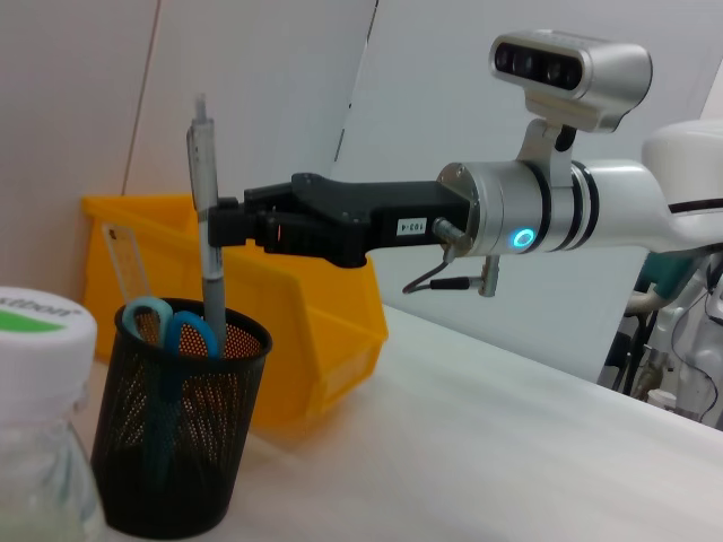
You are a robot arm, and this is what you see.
how much further back is point [397, 173] compared to point [37, 146]
approximately 0.434 metres
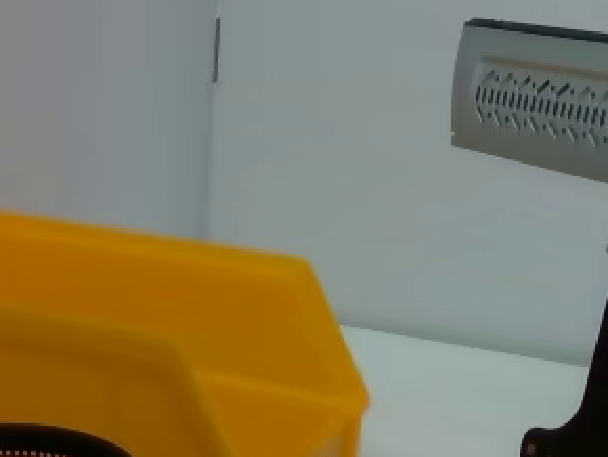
how much further back is point [344, 118] compared to point [40, 166]
approximately 0.186 metres
